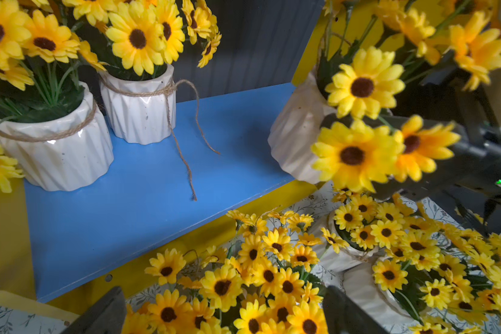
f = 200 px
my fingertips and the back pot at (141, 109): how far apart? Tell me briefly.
The gap is 21.4 centimetres.
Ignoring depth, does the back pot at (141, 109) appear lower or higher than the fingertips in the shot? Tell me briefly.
The back pot at (141, 109) is higher in the shot.
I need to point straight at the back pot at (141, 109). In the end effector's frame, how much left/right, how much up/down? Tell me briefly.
You'd move 9.6 centimetres left and 5.0 centimetres up.
